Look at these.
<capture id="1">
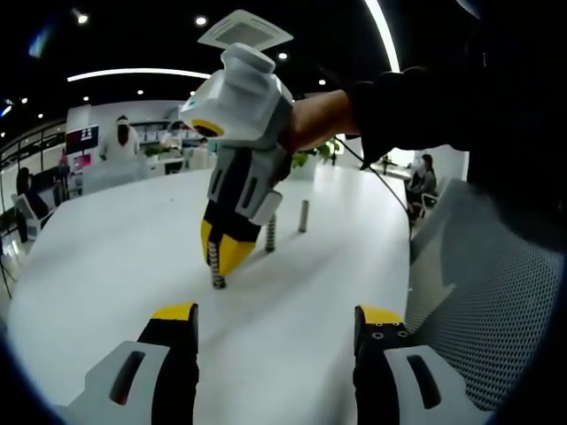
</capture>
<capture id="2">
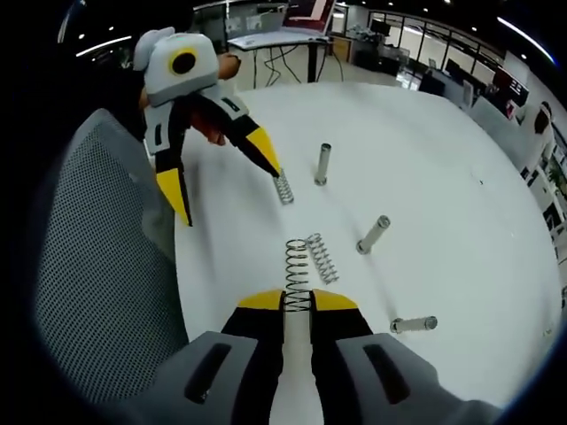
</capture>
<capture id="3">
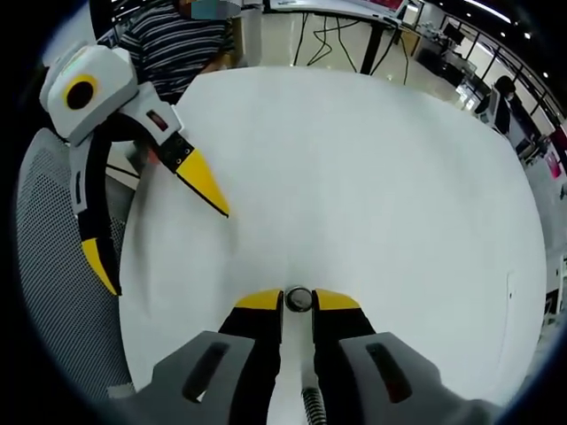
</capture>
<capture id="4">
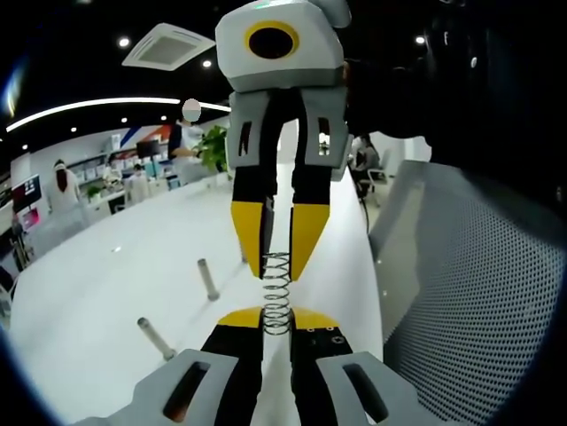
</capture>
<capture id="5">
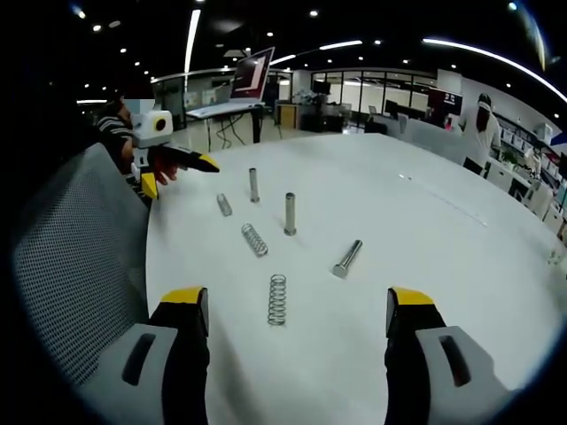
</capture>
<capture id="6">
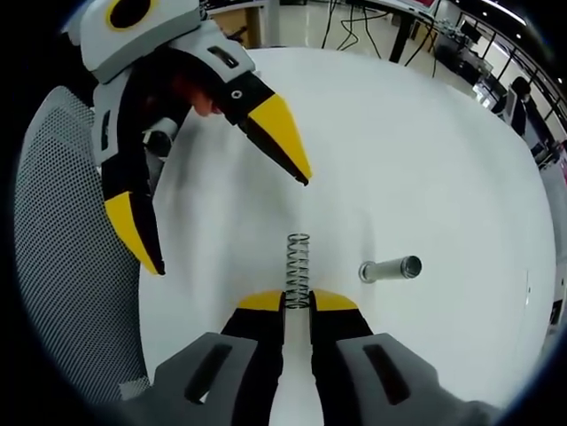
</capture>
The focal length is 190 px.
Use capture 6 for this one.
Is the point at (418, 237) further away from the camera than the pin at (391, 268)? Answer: Yes.
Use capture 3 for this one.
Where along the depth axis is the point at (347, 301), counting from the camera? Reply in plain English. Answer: Along the camera's viewing axis, the point at (347, 301) is 8.8 cm out.
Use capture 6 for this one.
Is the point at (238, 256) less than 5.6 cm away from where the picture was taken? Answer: No.
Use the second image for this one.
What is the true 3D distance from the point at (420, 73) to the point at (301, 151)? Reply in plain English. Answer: Straight-line distance, the point at (420, 73) to the point at (301, 151): 494.8 cm.
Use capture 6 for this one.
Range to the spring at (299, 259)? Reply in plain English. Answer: The spring at (299, 259) appears at a camera distance of 12.8 cm.
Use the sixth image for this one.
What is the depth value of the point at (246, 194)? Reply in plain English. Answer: From the lens, the point at (246, 194) is about 15.2 cm away.
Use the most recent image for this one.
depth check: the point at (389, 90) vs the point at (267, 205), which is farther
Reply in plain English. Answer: Of the pair the point at (389, 90) and the point at (267, 205), the one farther out is the point at (389, 90).
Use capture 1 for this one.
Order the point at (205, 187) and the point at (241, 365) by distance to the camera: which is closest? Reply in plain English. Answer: Of the point at (205, 187) and the point at (241, 365), nearest the camera position is the point at (241, 365).
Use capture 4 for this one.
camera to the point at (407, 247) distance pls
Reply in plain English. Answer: The point at (407, 247) lies at roughly 22.7 cm from the camera.
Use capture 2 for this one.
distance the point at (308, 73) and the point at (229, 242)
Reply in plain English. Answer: The Euclidean distance from the point at (308, 73) to the point at (229, 242) measures 81.7 cm.
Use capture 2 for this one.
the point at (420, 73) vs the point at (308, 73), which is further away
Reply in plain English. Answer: Comparing the point at (420, 73) with the point at (308, 73), the object at greater depth is the point at (420, 73).
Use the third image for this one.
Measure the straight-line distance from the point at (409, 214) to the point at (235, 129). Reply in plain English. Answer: The real-world distance between the point at (409, 214) and the point at (235, 129) is approximately 23.2 cm.
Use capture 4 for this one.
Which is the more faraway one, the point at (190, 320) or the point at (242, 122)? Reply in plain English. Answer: For the point at (190, 320) versus the point at (242, 122), the deeper object is the point at (190, 320).
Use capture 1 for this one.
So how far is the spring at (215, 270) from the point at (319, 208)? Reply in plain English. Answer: Straight-line distance, the spring at (215, 270) to the point at (319, 208): 36.0 cm.
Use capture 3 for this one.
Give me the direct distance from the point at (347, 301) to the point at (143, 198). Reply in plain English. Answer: From the point at (347, 301) to the point at (143, 198) it is 23.4 cm.
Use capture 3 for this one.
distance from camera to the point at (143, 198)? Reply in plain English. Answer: In camera coordinates, the point at (143, 198) has a depth of 17.5 cm.
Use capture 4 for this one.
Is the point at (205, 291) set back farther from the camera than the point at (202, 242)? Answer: No.
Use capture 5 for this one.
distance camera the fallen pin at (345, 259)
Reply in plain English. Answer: The estimated depth of the fallen pin at (345, 259) from the camera is 20.8 cm.
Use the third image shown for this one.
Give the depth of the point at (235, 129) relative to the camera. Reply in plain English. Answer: The z-distance from the camera to the point at (235, 129) is 21.8 cm.
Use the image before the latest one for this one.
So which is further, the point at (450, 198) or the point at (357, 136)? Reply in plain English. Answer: Depth comparison of the point at (450, 198) and the point at (357, 136): the farther is the point at (357, 136).
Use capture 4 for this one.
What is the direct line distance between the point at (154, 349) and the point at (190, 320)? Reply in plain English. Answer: The direct distance between the point at (154, 349) and the point at (190, 320) works out to 6.3 cm.
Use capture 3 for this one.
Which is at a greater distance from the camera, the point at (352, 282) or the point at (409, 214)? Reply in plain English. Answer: As for the point at (352, 282) and the point at (409, 214), the farther away is the point at (409, 214).
